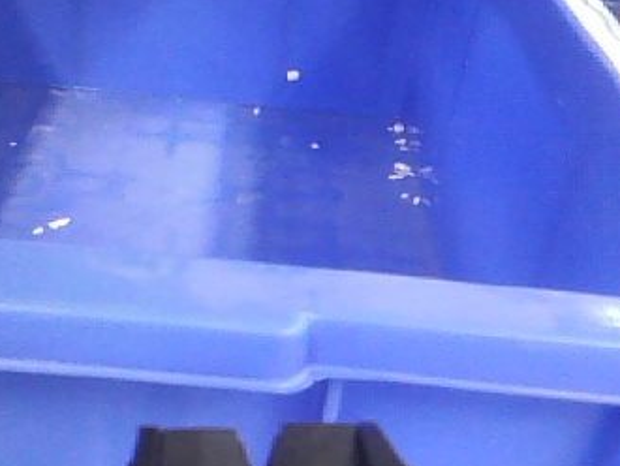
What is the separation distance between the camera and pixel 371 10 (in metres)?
0.620

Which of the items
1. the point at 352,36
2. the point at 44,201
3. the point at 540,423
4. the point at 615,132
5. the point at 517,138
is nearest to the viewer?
the point at 540,423

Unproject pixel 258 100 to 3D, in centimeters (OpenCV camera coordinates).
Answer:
(-3.6, -9.3, 64.8)

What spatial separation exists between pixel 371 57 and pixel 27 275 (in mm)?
485

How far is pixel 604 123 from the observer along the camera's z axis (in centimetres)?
31.1

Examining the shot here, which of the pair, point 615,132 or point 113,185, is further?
point 113,185

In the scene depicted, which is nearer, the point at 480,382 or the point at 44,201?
the point at 480,382

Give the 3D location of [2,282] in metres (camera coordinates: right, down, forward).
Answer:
(-0.059, 0.010, 0.175)

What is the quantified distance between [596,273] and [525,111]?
0.362 ft

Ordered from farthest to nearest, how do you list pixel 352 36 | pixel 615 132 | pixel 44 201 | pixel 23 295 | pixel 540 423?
1. pixel 352 36
2. pixel 44 201
3. pixel 615 132
4. pixel 540 423
5. pixel 23 295

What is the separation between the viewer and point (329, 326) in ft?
0.585

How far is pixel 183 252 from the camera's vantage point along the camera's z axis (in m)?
0.483

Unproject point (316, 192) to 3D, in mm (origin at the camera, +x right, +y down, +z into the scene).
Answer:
(4, -24, 555)

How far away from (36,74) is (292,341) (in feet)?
1.684

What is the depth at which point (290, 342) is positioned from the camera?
0.578ft

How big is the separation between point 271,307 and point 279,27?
18.53 inches

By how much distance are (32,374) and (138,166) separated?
376mm

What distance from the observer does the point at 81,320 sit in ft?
0.562

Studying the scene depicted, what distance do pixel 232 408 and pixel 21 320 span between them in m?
0.049

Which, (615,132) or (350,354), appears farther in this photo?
(615,132)

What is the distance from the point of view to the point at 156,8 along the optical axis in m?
0.616

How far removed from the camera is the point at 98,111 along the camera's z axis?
0.614 meters

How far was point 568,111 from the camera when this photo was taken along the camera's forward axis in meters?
0.344
